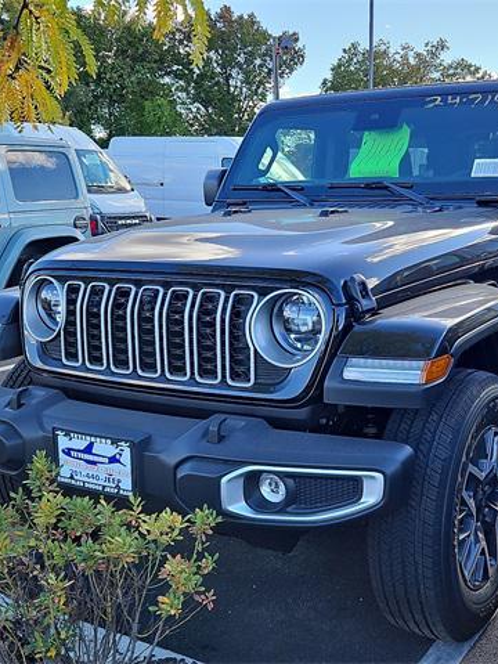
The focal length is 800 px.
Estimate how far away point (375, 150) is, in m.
3.92
